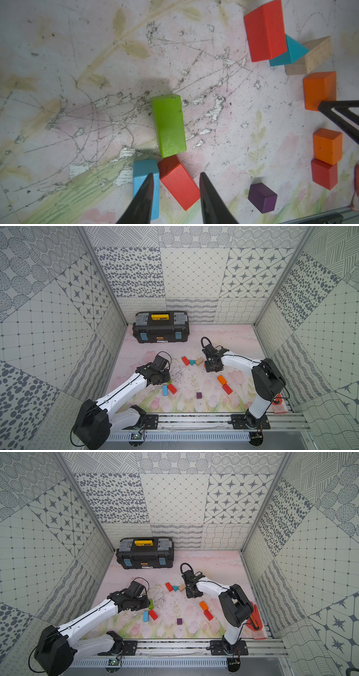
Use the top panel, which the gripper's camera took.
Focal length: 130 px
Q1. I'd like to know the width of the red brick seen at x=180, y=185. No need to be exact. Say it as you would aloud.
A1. Three centimetres.

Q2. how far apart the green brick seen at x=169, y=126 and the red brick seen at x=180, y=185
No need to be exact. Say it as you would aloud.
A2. Seven centimetres.

